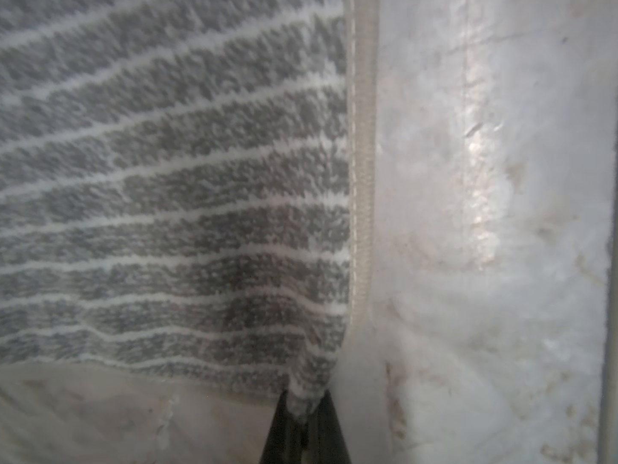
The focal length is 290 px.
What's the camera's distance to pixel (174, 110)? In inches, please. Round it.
3 in.
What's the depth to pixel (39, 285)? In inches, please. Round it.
4 in.
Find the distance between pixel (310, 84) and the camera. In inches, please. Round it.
3 in.
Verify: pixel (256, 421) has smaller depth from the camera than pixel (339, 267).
No.
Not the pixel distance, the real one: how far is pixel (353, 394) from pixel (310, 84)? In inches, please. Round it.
3 in.
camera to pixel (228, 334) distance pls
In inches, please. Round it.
4 in.
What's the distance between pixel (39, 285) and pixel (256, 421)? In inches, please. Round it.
3 in.
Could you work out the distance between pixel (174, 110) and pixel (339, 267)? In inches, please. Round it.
2 in.
